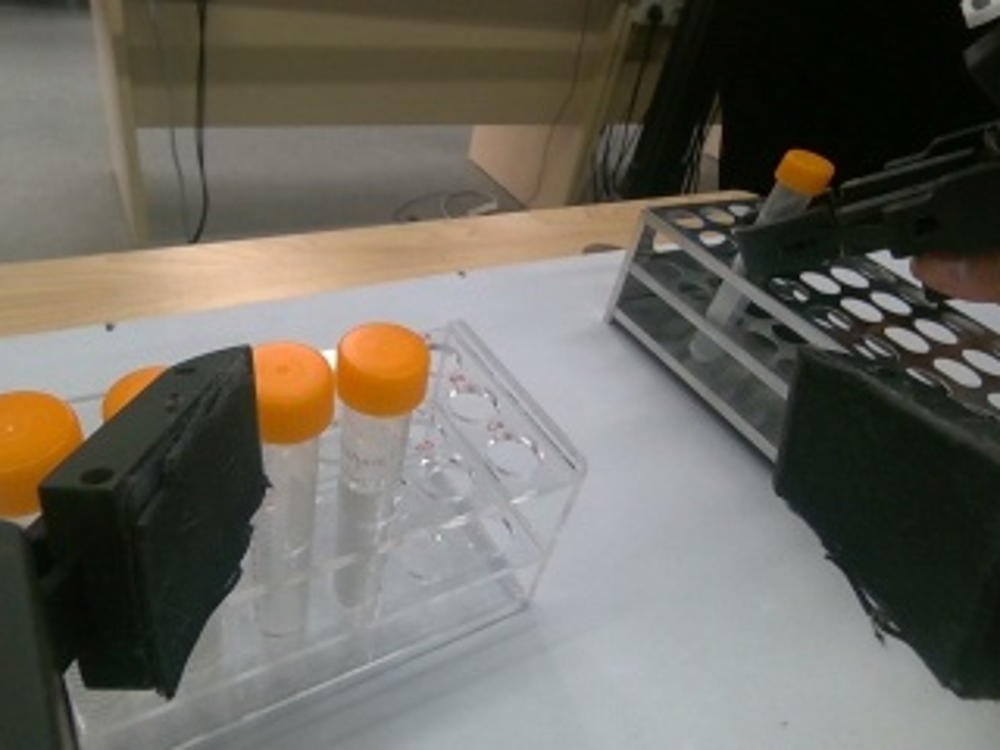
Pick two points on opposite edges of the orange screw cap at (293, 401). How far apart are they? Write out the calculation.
Actual size ≈ 2.1 cm
Edge pixels: (293, 345), (293, 442)
Apparent size = 442 − 345 = 97 px
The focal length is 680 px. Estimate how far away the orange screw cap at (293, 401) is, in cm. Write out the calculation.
Depth = focal length × actual size ÷ apparent size = 680 × 2.1 ÷ 97 = 14.7 cm
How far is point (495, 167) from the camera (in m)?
2.210
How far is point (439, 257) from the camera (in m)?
0.474
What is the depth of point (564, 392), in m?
0.346
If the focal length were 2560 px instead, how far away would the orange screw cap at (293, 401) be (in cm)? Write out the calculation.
Depth = focal length × actual size ÷ apparent size = 2560 × 2.1 ÷ 97 = 55.4 cm
